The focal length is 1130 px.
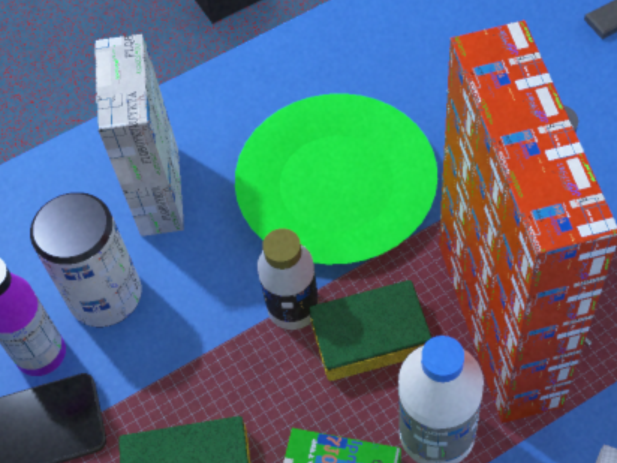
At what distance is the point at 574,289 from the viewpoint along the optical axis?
0.73 metres

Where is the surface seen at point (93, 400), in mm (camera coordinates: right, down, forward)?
(-178, 141, 943)

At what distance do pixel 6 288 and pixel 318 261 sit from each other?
0.878 feet

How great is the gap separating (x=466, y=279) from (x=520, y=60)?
8.94 inches

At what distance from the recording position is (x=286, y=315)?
3.110 ft

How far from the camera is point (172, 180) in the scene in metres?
1.00

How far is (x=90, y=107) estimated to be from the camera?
2298 millimetres

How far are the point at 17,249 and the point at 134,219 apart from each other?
0.12 metres

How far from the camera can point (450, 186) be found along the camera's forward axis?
885 mm

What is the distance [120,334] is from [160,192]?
0.13m

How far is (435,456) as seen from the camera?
0.88 metres

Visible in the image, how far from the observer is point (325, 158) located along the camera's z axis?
1054 mm

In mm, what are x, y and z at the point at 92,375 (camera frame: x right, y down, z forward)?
(-184, 122, 964)

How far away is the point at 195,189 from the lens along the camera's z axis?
41.42 inches

